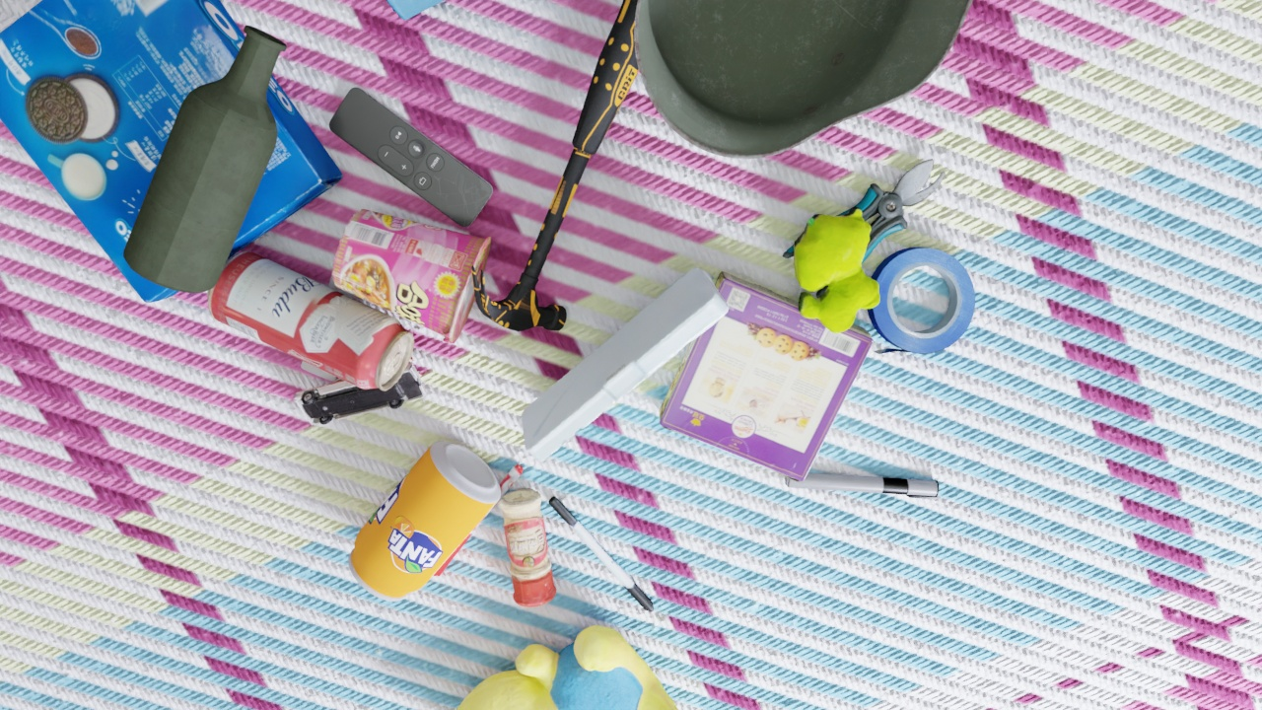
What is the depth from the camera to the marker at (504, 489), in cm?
86.6
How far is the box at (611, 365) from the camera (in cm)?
75.6
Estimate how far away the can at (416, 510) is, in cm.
83.0
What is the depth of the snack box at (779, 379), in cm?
80.7
